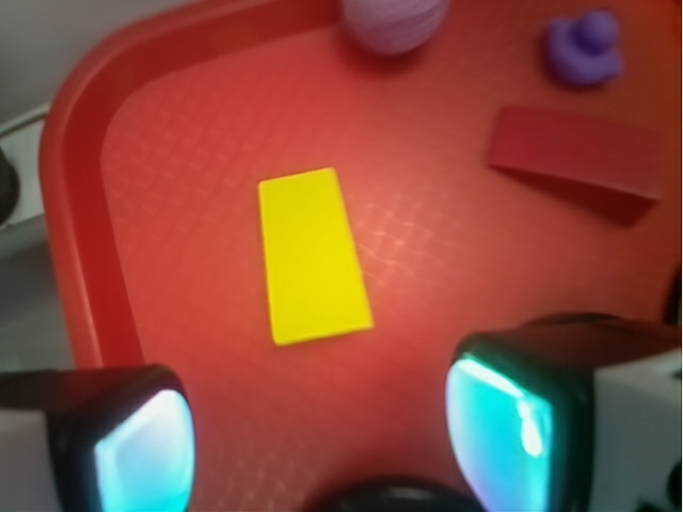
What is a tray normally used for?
A tray is normally used for holding or carrying items.
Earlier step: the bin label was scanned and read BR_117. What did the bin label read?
The bin label read BR_117.
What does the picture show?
It shows a robot gripper's view of a red tray with a yellow block, a red block and a few purple objects on it.
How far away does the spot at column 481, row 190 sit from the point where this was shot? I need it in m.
0.135 m
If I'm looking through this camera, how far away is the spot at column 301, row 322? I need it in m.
0.105 m
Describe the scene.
A red tray with a raised rim holds a flat-topped yellow block, a red block, a small purple figure and part of a round, pale purple object. Two gripper fingers with glowing bluish-green pads reach in from the lower left and lower right. A grey surface is visible beyond the tray.
